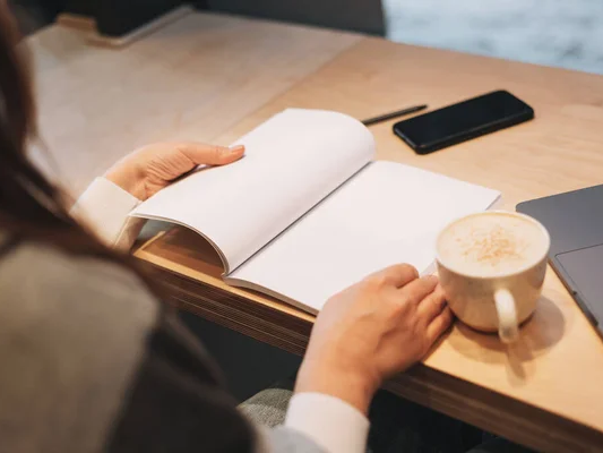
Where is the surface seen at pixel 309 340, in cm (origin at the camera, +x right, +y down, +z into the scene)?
(1, 12, 74)

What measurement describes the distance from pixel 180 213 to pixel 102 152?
47cm

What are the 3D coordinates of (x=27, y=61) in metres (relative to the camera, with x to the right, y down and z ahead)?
(-0.18, -0.11, 0.46)

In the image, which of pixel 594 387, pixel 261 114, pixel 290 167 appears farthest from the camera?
pixel 261 114

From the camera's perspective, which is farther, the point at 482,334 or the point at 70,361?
the point at 482,334

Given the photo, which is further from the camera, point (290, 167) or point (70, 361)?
point (290, 167)

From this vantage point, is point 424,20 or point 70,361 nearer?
point 70,361

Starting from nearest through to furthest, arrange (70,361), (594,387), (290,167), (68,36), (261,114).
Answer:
(70,361) → (594,387) → (290,167) → (261,114) → (68,36)

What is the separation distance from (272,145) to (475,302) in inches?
15.9

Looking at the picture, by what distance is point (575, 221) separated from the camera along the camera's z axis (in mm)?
785

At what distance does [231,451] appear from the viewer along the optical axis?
0.48 m

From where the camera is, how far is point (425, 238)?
803mm

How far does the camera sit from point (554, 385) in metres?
0.62

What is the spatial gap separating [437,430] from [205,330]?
0.60 m

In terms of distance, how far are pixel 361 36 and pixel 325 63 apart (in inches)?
4.9

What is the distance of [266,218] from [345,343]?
0.21m

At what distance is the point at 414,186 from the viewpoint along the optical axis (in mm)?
896

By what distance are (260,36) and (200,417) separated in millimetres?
1187

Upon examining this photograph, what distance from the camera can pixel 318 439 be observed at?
24.1 inches

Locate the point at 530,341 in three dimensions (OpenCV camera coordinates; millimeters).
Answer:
(217, 109, 670)

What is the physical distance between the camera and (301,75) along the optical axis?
4.29ft

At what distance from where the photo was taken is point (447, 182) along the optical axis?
0.89m

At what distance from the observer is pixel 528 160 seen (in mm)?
919
